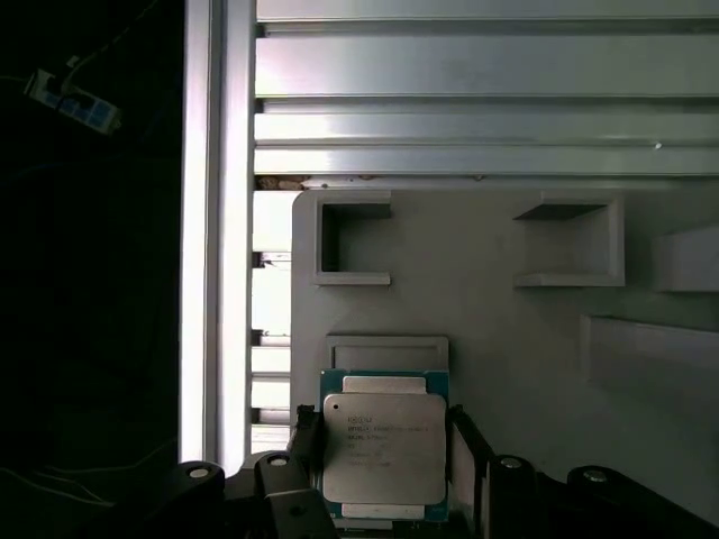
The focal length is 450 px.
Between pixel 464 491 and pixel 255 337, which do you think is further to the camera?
pixel 255 337

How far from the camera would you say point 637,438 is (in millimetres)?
213

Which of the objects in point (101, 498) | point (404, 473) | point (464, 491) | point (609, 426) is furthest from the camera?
point (101, 498)

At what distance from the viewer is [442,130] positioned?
0.741ft

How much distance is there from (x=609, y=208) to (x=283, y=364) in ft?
0.539

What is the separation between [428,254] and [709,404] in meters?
0.122

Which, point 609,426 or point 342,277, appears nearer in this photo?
point 342,277

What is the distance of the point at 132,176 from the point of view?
1.071 metres

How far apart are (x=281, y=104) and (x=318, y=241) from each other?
93 mm

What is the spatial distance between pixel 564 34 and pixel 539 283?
13.7cm

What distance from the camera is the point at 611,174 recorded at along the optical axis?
0.222 meters

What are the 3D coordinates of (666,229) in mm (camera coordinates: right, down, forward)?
(151, -24, 215)

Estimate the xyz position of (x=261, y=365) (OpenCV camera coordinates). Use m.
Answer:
(-0.049, 0.045, 0.228)

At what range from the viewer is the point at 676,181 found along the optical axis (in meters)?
0.221

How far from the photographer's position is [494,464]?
106mm

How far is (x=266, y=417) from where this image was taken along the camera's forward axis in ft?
0.749

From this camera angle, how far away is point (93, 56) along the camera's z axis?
1079 millimetres

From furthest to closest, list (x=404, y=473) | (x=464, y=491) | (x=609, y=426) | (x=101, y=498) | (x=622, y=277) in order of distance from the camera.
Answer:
(x=101, y=498)
(x=609, y=426)
(x=622, y=277)
(x=404, y=473)
(x=464, y=491)

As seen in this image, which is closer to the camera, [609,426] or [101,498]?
[609,426]

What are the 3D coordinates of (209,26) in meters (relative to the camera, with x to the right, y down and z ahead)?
(-0.077, -0.131, 0.230)

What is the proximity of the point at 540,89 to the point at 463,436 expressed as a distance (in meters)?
0.179

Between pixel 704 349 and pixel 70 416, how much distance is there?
4.199 ft

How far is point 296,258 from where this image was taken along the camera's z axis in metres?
0.223
